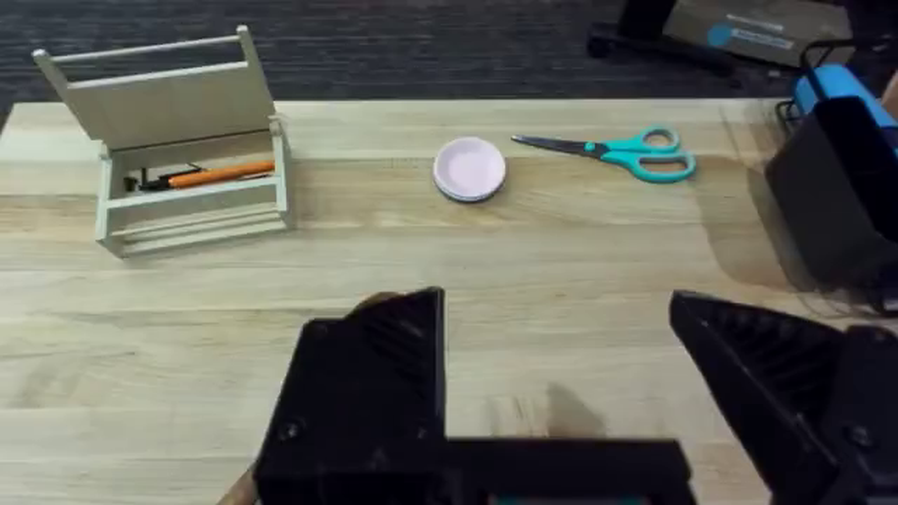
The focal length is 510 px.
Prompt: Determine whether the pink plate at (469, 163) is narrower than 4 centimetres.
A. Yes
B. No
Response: B

